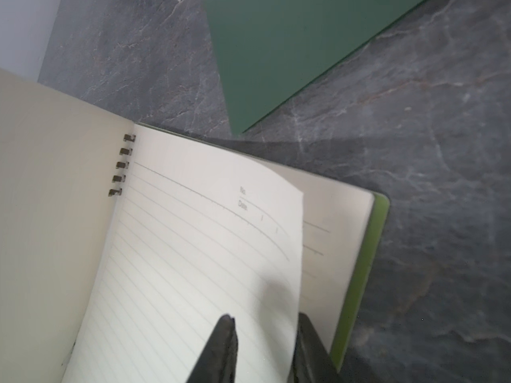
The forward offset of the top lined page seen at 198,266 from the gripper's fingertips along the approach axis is 39 millimetres.
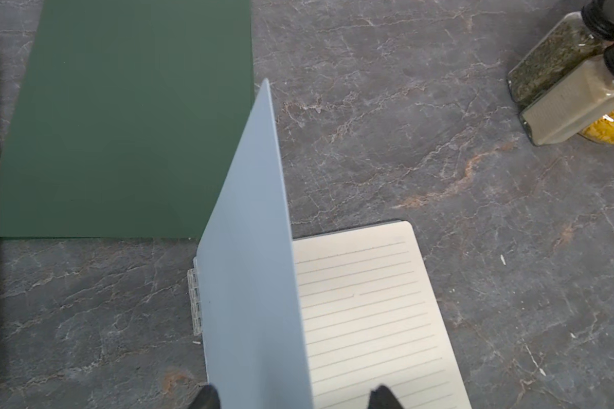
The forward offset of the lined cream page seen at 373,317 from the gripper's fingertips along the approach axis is 144 millimetres.
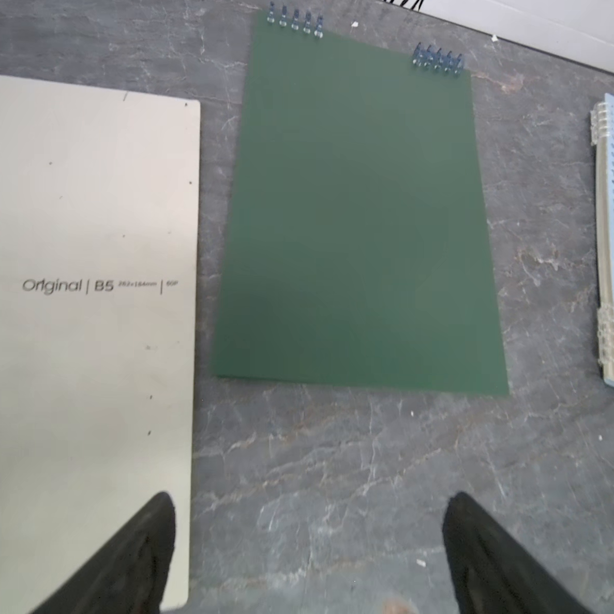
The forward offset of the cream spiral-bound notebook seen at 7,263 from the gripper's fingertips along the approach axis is 107 millimetres.
